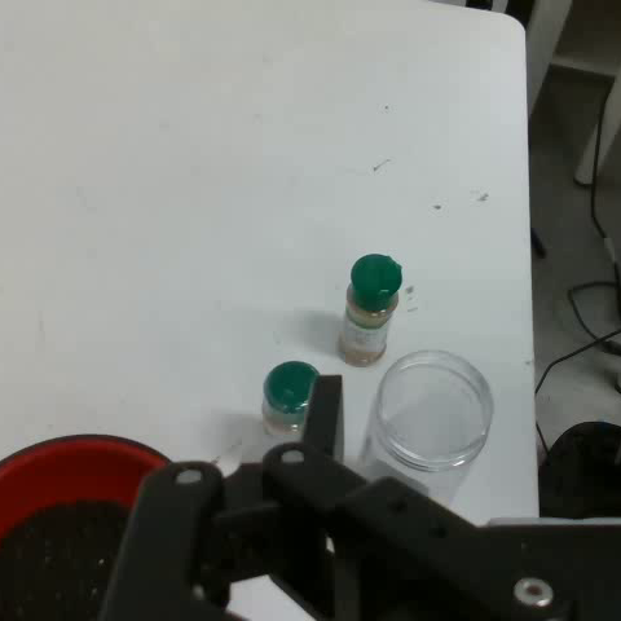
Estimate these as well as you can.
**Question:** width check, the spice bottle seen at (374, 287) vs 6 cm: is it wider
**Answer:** no

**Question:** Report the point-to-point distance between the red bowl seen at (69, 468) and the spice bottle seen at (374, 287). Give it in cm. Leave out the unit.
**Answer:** 22.6

